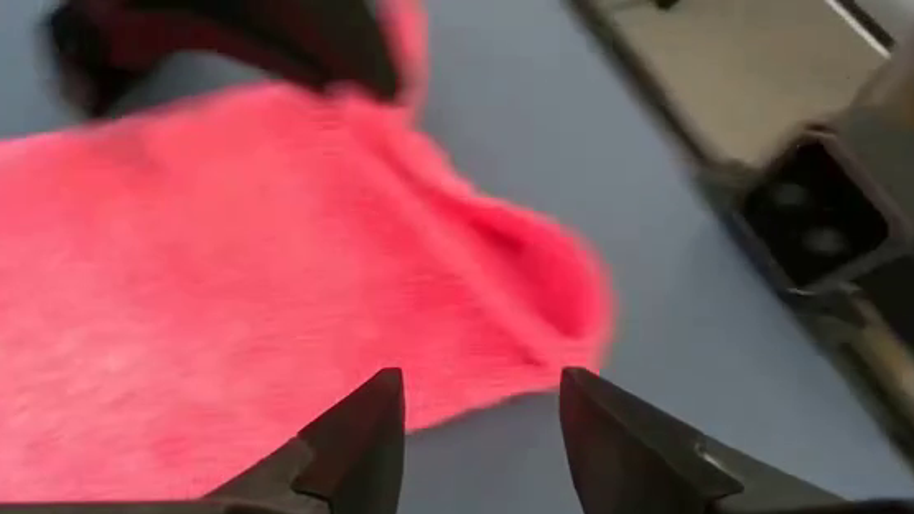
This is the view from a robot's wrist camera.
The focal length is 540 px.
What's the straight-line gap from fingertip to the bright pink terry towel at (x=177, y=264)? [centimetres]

12.0 cm

